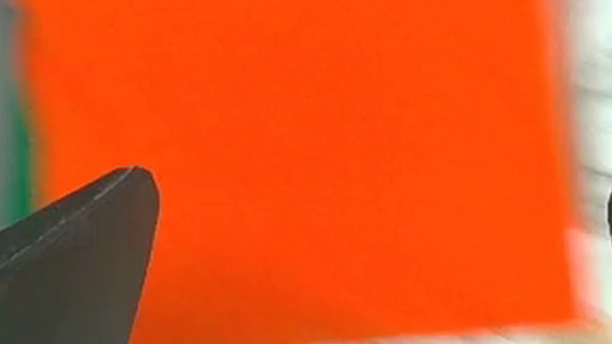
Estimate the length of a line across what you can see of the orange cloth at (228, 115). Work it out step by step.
Physical span ≈ 22.7 cm
Edges: (37, 140), (560, 73)
Span in the image = √((560 − 37)² + (140 − 73)²) = 527 px
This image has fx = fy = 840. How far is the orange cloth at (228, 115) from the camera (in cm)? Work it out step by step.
Depth = focal length × physical span ÷ span in the image = 840 × 22.7 ÷ 527 = 36.2 cm
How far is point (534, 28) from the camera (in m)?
0.359
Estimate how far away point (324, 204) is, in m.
0.348
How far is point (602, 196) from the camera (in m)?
0.398
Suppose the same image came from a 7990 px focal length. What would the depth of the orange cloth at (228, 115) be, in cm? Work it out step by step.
Depth = focal length × physical span ÷ span in the image = 7990 × 22.7 ÷ 527 = 344.2 cm
